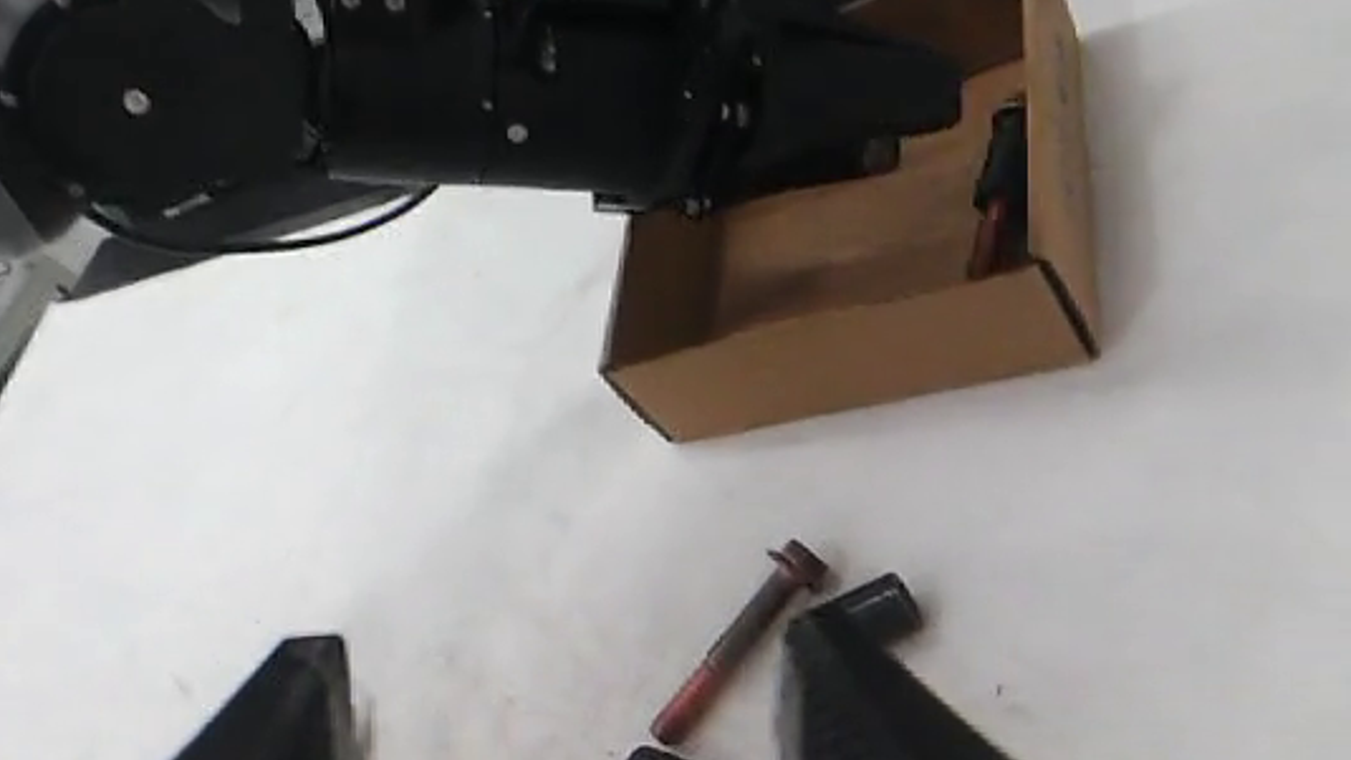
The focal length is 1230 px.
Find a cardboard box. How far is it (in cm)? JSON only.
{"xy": [821, 321], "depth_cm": 39.1}
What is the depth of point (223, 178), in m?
0.327
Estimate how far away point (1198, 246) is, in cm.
38.1
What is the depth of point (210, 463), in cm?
64.7
